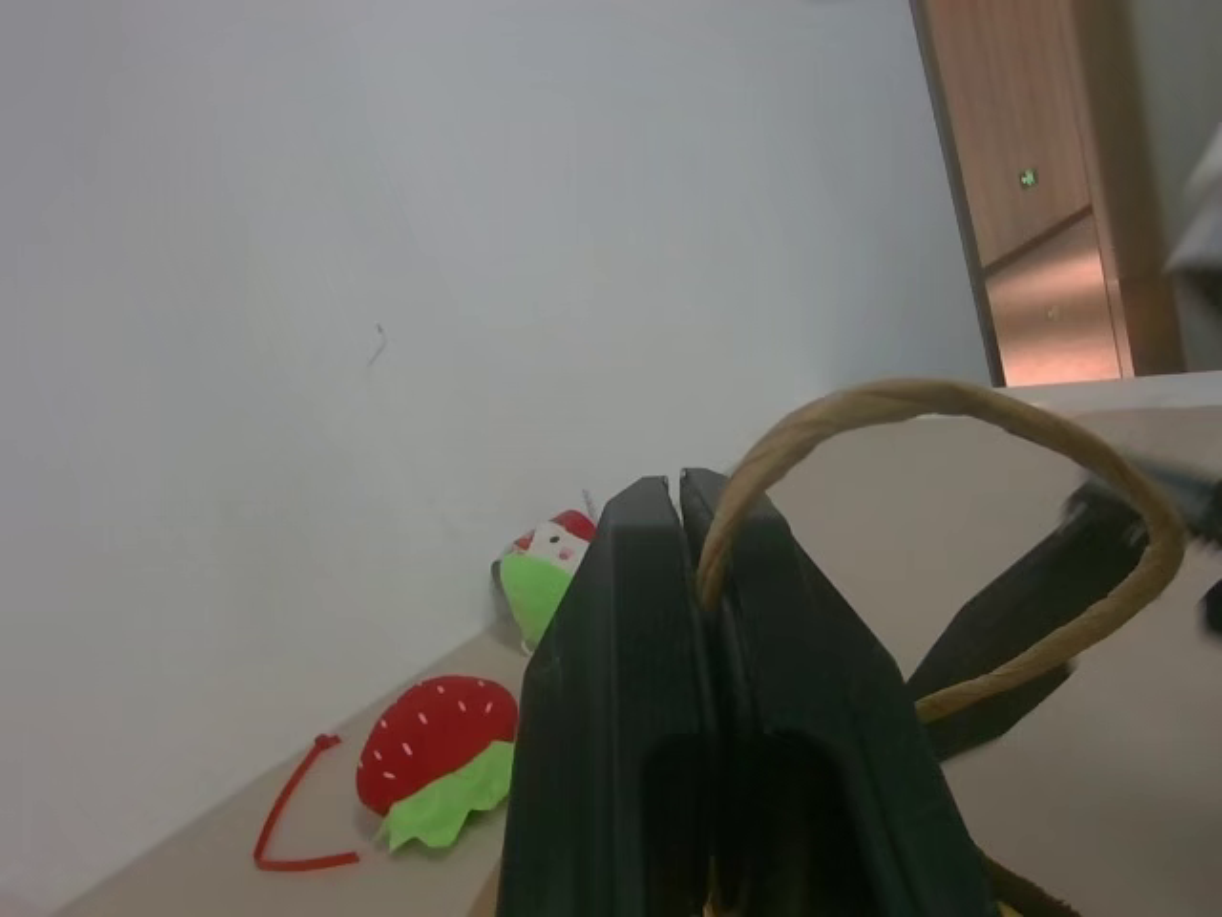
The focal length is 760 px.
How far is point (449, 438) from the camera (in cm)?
61.6
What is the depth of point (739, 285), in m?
0.827
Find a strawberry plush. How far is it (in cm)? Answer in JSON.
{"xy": [434, 765], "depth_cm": 40.5}
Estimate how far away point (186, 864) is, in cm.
45.3
